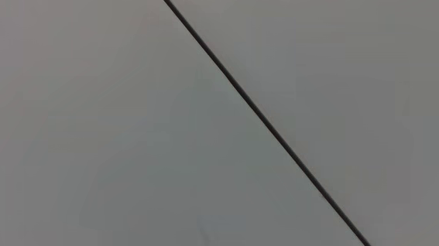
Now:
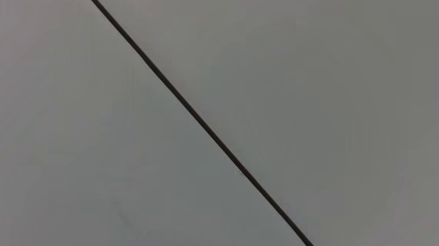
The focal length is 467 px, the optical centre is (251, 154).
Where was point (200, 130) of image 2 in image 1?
[282, 151]
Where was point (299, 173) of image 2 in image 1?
[382, 199]
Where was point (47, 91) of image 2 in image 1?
[138, 109]
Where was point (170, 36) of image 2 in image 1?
[255, 58]
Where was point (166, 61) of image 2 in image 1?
[251, 82]
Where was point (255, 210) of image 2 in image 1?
[335, 235]
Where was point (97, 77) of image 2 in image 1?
[185, 97]
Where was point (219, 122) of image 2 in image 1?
[301, 144]
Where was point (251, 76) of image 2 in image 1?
[334, 98]
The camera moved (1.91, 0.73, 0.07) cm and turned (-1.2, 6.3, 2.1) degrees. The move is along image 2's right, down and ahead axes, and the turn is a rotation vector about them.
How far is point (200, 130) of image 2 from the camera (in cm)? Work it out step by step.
Match in image 1: (282, 151)
Lens distortion: small
With the camera's turn undone = (282, 151) rotated by (1.2, -6.3, -2.1) degrees = (230, 141)
Disparity in x = 230 - 200 = 30 px
Pixels from centre = 230 - 251 = -21 px
Depth = (focal length · move right - pixels from centre · move ahead) / disparity = (467 · 1.91 - (-21) · 0.07) / 30 = (891.97 - (-1.47)) / 30 = 893.44 / 30 = 29.8 cm
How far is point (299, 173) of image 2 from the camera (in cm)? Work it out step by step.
Match in image 1: (382, 199)
Lens distortion: small
With the camera's turn undone = (382, 199) rotated by (1.2, -6.3, -2.1) degrees = (329, 184)
Disparity in x = 329 - 299 = 30 px
Pixels from centre = 329 - 251 = 78 px
Depth = (focal length · move right - pixels from centre · move ahead) / disparity = (467 · 1.91 - 78 · 0.07) / 30 = (891.97 - 5.46) / 30 = 886.51 / 30 = 29.6 cm
